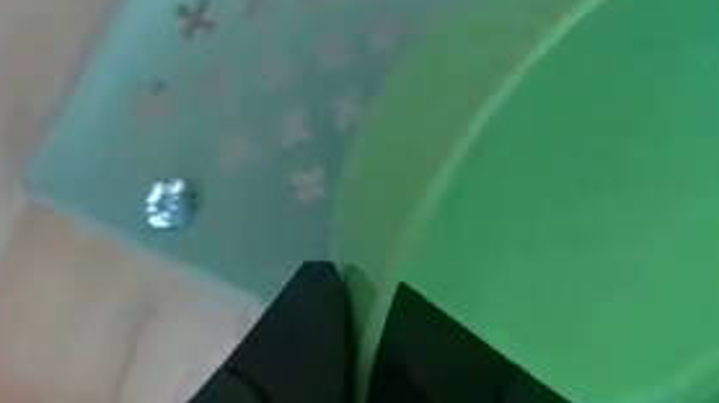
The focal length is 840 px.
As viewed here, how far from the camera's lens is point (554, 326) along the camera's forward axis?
0.15 metres

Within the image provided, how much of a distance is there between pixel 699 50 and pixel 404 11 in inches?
2.03

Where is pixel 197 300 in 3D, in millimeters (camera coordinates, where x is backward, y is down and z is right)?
(-287, 34, -56)

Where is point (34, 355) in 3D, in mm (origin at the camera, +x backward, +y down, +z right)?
(-264, 50, -105)

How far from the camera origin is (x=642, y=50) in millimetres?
132

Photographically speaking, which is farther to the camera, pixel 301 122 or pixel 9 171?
pixel 9 171

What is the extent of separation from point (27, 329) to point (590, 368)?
0.18 meters

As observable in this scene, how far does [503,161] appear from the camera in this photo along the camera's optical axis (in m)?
0.13

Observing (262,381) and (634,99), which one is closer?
(262,381)

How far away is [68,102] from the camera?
13.3cm

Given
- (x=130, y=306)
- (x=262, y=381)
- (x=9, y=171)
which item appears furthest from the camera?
(x=130, y=306)

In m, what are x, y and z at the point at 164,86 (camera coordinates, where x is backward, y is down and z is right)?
(-0.139, -0.019, -0.033)

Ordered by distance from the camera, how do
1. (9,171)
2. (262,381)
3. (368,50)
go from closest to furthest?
(262,381)
(368,50)
(9,171)

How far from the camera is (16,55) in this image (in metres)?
0.25

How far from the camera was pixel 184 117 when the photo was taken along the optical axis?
141 millimetres

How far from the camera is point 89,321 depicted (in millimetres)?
271

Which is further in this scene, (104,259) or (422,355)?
(104,259)

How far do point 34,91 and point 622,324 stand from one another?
0.19 m

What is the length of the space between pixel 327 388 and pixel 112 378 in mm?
223

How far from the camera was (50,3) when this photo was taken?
0.25m

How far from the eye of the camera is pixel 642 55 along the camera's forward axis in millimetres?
132

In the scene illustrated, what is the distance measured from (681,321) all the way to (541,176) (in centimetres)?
4.4

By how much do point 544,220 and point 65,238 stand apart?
0.581 feet
